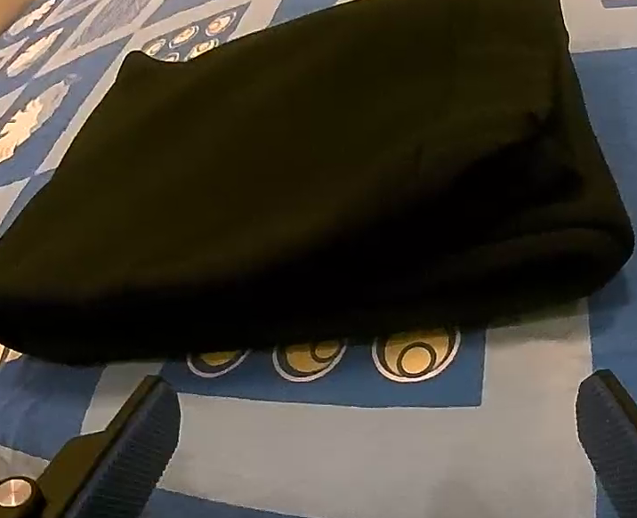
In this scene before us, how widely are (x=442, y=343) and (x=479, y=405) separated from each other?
0.030 metres

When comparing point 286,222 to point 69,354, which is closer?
point 286,222

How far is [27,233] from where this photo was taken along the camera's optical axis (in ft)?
0.896

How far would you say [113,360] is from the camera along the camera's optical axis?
265 mm

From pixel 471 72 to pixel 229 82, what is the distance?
0.412ft

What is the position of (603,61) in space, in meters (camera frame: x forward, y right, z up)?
(0.259, 0.155, 0.108)

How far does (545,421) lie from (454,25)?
17.0 centimetres

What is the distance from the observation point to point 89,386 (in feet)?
0.863

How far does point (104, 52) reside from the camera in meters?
0.615

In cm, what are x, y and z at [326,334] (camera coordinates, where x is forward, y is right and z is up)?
(21.9, 0.3, -3.0)

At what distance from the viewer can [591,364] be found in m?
0.172

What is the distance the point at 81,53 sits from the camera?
66.3cm

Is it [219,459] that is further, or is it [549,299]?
[219,459]

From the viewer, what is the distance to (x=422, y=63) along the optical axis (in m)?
0.221

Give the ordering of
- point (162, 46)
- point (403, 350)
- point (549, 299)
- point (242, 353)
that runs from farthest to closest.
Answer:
point (162, 46) → point (242, 353) → point (403, 350) → point (549, 299)

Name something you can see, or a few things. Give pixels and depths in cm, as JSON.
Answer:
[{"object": "pants", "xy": [317, 178], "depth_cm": 20.4}]

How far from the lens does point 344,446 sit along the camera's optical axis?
0.193 metres

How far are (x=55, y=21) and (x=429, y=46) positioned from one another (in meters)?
0.963
